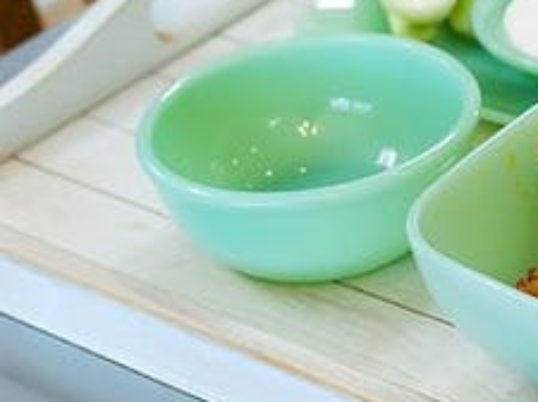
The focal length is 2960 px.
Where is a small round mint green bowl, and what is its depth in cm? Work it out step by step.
Location: (307, 151)
Edge pixels: (159, 190), (477, 106)
Apparent span = √((477 − 159)² + (190 − 106)²) = 329 px
True span ≈ 12.1 cm
Depth = focal length × true span / apparent span = 2960 × 12.1 / 329 = 108.9 cm
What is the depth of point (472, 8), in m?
1.15
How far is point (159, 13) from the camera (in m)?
1.21
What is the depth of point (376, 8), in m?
1.18
